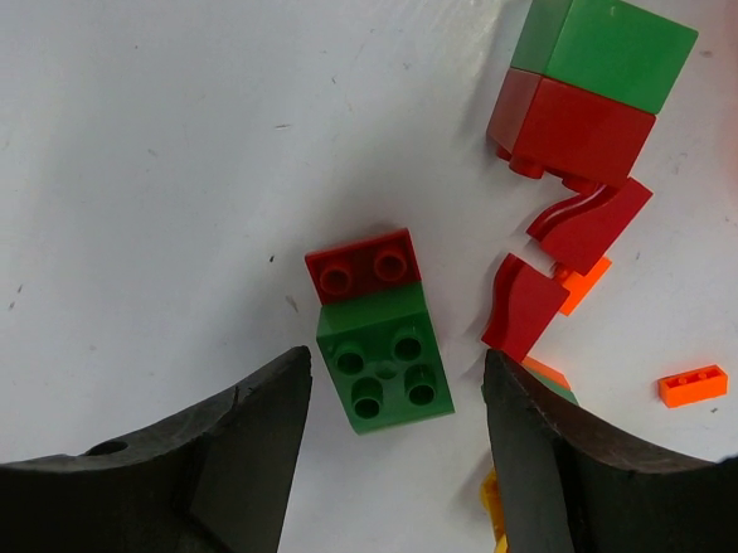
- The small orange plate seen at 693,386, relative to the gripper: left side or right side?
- right
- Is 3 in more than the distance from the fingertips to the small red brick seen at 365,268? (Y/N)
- Y
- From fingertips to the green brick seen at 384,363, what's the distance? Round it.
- approximately 1 cm
